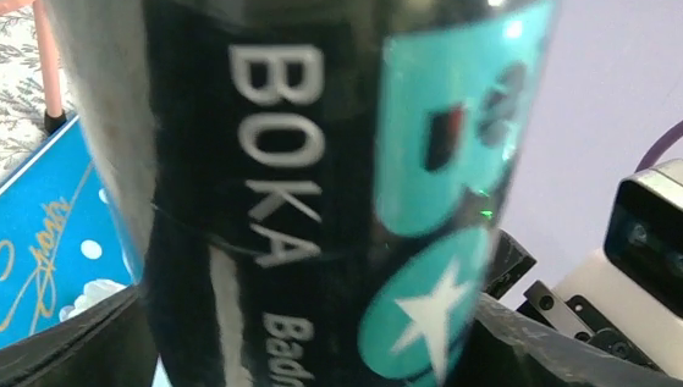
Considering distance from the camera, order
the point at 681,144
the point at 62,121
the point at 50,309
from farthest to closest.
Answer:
the point at 681,144 → the point at 62,121 → the point at 50,309

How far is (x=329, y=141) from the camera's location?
0.06 metres

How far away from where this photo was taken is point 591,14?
2.104 ft

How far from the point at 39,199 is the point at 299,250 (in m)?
0.42

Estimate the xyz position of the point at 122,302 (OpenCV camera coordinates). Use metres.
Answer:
(-0.049, 0.025, 0.114)

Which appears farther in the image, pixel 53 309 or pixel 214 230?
pixel 53 309

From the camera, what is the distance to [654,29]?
24.24 inches

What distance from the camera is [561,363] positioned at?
0.262ft

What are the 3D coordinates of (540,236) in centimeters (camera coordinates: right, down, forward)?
(25.9, 5.7, 70.4)

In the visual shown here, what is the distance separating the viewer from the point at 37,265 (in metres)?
0.38

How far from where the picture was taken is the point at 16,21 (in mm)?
533

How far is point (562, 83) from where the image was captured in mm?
666

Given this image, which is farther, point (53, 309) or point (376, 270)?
point (53, 309)

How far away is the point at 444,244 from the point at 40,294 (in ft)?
1.27

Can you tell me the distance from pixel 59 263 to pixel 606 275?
0.37 m

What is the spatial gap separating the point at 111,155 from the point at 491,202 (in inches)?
1.92

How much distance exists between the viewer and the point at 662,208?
0.586 ft

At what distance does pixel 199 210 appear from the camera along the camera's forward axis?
0.200ft

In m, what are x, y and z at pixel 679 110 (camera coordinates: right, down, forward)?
(0.374, -0.091, 0.612)

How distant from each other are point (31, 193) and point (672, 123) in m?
0.66

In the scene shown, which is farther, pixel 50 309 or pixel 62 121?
pixel 62 121

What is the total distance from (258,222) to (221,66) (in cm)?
1.9

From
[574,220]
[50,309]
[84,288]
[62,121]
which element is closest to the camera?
[50,309]
